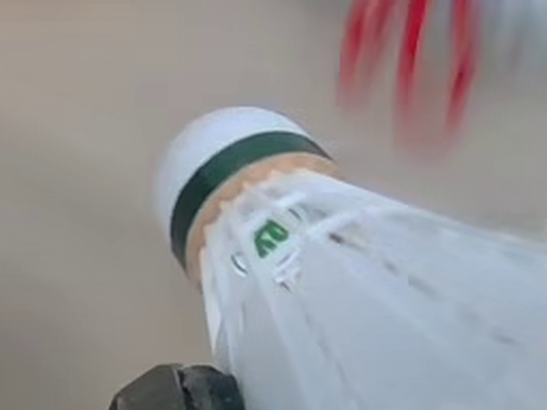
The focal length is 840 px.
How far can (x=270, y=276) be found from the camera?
10.0cm

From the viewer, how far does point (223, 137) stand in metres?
0.12

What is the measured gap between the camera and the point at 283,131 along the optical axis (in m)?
0.12

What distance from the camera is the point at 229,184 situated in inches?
4.48

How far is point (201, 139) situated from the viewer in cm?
12.3

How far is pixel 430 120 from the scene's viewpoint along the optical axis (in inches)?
11.14
